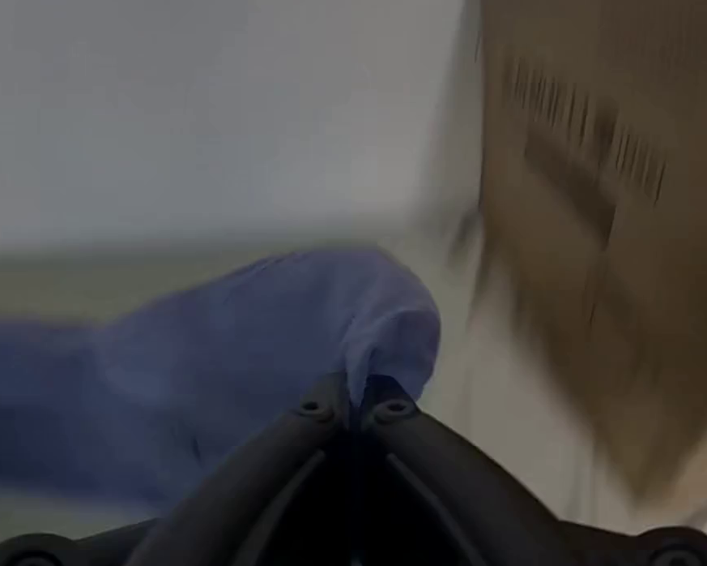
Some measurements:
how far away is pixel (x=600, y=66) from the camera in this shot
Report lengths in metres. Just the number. 0.340
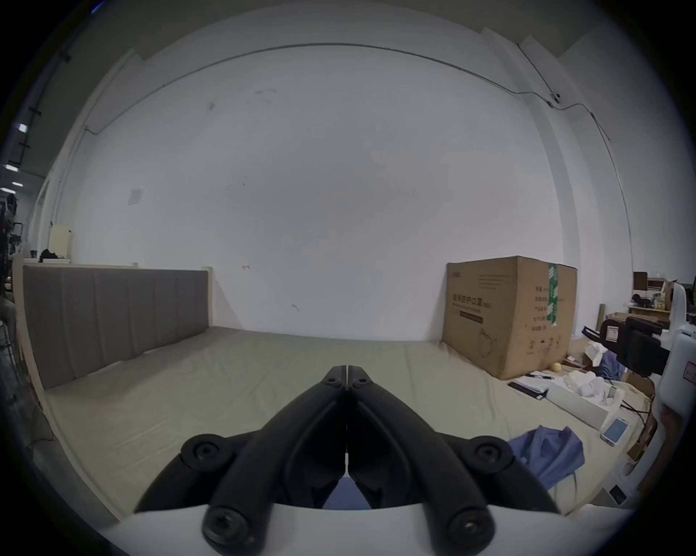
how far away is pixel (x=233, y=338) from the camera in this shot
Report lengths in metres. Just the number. 0.984
